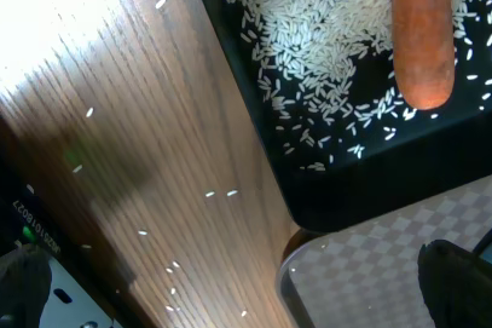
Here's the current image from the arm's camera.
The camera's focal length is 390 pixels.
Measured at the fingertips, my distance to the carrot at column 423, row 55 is 14.8 cm.
